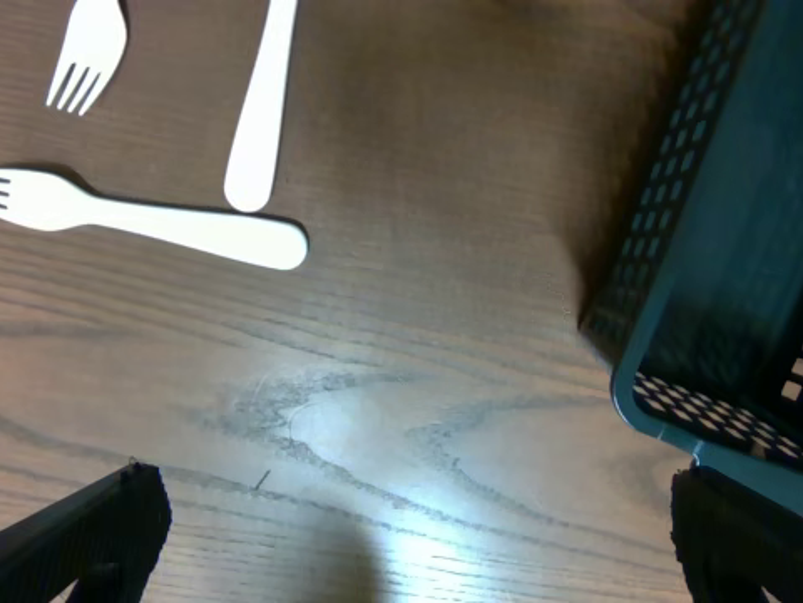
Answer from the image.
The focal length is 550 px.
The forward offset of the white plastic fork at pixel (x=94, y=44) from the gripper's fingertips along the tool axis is 0.206 metres.
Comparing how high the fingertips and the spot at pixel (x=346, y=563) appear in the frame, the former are higher.
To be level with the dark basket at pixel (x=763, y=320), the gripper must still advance 0.178 metres.
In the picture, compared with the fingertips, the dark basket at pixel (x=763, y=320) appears higher.
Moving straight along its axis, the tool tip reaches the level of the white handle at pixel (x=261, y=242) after 0.180 metres.
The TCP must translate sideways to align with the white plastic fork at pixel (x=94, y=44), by 0.147 metres to the left.
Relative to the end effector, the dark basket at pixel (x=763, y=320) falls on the right.
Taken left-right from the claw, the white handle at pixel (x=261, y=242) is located 0.073 metres to the left.
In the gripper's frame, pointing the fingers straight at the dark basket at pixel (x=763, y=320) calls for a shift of 0.184 metres to the right and 0.060 metres down.
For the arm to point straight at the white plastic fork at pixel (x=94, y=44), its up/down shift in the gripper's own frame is 0.070 metres up.
